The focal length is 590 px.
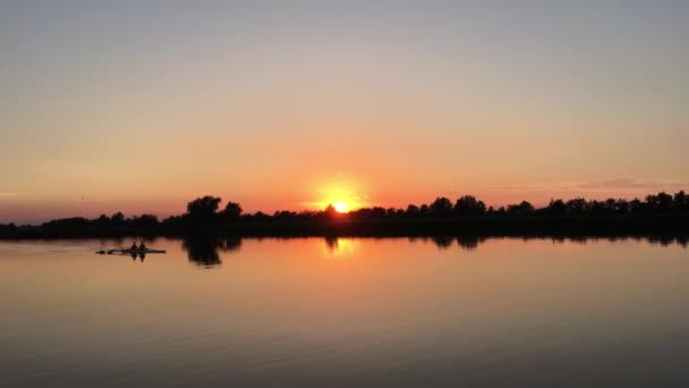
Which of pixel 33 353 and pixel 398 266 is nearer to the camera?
pixel 33 353

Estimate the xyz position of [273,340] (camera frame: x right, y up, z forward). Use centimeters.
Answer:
(-244, -505, 2023)

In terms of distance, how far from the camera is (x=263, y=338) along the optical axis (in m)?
20.6

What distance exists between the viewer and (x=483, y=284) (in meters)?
34.5

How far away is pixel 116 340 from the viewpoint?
68.1ft

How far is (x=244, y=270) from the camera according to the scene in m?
47.2

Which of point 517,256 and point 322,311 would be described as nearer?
point 322,311

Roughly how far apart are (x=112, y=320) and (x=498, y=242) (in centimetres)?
5807

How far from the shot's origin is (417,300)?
2881 centimetres

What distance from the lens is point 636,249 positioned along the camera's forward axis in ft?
187

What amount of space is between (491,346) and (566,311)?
7637 millimetres

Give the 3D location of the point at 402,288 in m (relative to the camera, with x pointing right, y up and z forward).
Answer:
(3.32, -5.39, 33.50)

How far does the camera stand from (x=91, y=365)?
17422mm

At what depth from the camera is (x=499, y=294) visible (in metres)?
30.1

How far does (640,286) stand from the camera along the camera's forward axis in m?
31.7

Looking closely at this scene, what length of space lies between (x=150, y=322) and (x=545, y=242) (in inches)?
2293

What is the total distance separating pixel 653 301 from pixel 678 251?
102 feet

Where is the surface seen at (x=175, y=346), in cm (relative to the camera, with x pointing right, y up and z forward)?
(-564, -507, 1958)

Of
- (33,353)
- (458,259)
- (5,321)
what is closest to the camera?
(33,353)

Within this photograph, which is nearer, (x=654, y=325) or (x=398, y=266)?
(x=654, y=325)

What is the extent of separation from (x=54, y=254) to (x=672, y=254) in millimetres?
66562

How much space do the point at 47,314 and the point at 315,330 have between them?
13.7 m

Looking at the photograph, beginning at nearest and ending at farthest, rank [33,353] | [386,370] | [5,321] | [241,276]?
[386,370]
[33,353]
[5,321]
[241,276]
